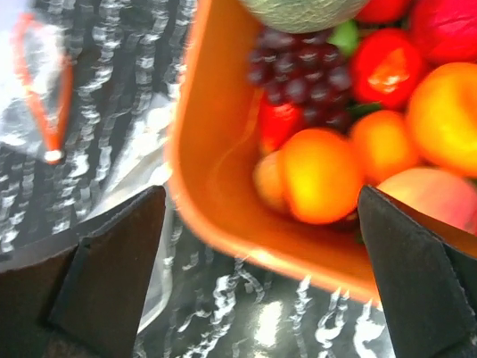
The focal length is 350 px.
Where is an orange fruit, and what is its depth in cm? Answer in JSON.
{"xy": [321, 174], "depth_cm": 25.0}
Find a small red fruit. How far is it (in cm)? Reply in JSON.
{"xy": [387, 7], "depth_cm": 30.1}
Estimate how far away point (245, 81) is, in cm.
33.8
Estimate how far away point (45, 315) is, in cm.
6.8
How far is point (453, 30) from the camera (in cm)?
24.1
